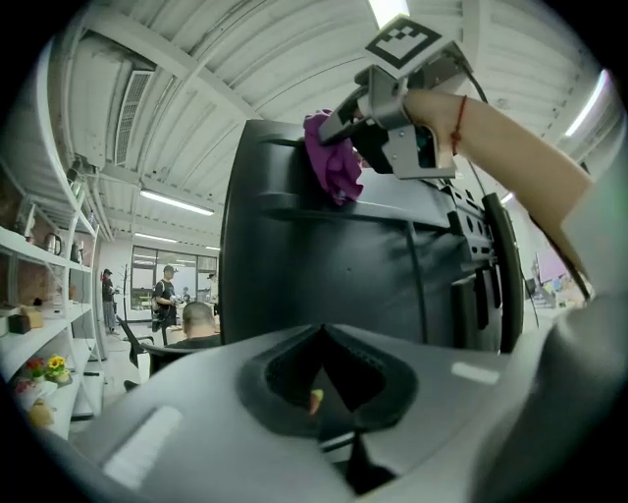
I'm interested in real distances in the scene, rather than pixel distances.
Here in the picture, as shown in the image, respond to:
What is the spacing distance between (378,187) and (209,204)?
3.273 metres

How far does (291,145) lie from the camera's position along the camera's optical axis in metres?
0.214

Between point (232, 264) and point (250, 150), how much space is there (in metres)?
0.184

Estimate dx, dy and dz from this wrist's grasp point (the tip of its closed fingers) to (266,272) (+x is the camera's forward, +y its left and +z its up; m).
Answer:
(0.043, 0.062, 0.030)

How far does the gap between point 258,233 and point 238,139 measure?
1.941 m

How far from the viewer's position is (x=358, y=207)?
210 mm

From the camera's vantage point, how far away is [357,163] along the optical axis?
0.177m

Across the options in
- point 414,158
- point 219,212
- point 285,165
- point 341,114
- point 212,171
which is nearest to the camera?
point 414,158

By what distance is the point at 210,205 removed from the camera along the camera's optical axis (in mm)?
2525

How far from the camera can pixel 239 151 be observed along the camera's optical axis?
207 millimetres

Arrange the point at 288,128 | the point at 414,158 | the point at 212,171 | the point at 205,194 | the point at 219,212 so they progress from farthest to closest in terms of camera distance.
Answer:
the point at 219,212
the point at 205,194
the point at 212,171
the point at 288,128
the point at 414,158

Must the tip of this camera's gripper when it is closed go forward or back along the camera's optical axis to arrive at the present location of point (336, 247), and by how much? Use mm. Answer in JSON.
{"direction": "forward", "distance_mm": 74}

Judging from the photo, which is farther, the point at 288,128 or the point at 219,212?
the point at 219,212

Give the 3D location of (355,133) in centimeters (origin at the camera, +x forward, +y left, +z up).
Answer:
(15.0, -4.7, 14.4)

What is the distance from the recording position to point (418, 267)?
0.221 m

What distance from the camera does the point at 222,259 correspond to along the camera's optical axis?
155 mm

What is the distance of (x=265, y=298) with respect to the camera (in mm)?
147

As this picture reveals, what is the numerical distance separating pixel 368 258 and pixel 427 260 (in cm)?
13.8

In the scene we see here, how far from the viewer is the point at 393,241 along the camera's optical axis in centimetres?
21.8

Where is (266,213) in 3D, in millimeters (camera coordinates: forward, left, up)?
(170, 61, 45)

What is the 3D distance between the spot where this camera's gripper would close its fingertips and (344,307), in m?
0.064

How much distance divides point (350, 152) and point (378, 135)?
0.146 ft

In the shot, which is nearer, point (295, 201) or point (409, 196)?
point (295, 201)

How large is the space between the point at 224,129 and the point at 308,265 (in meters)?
1.944

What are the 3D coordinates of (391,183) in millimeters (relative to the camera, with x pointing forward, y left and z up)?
(260, -146, 134)

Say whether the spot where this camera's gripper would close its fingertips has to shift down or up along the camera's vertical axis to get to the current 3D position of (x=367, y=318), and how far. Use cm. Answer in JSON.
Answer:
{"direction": "down", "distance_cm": 3.3}

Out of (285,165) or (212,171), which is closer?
(285,165)
